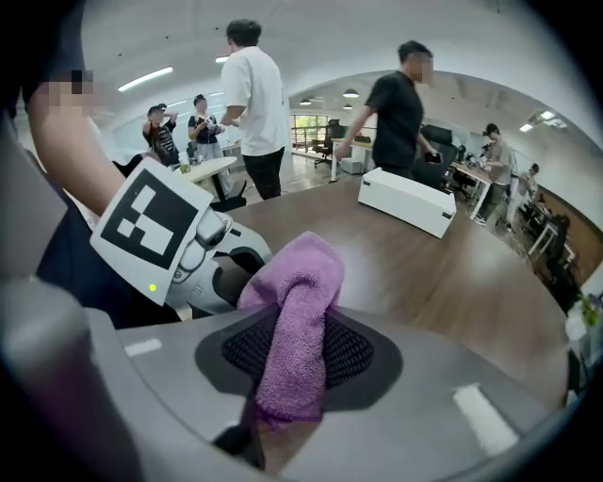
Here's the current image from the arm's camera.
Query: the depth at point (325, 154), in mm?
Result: 3288 mm
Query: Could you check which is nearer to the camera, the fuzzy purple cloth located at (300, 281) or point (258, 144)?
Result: The fuzzy purple cloth located at (300, 281)
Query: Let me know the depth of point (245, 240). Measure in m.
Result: 0.158 m
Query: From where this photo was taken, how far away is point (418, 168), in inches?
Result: 48.8 in
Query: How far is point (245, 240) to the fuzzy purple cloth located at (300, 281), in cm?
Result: 9.0 cm
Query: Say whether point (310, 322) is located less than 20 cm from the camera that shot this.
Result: Yes
